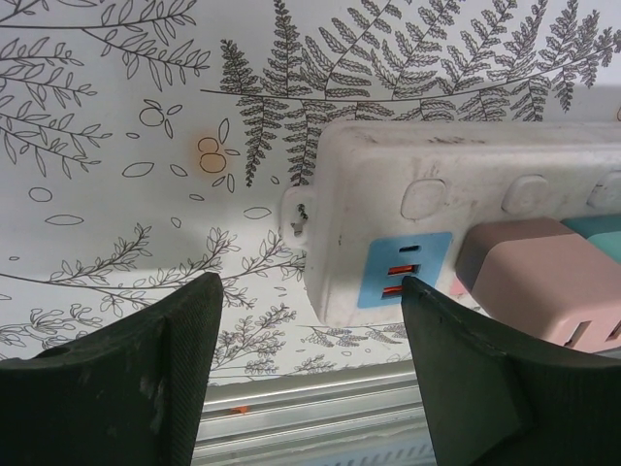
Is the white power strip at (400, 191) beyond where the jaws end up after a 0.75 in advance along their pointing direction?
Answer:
no
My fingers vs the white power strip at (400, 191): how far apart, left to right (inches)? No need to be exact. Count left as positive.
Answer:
-1
